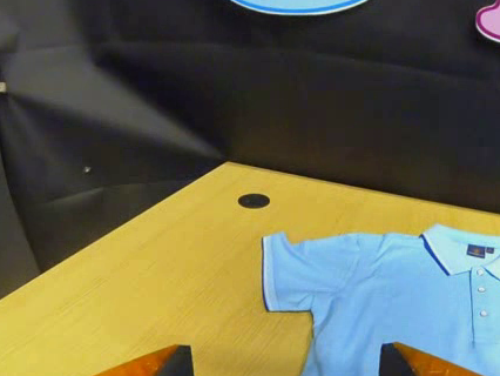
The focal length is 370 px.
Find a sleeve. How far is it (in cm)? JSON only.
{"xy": [306, 267], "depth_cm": 46.3}
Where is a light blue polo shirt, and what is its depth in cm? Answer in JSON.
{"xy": [453, 294], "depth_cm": 40.5}
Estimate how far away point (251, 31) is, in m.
0.534
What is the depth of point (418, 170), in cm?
58.4
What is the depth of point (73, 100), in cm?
63.4
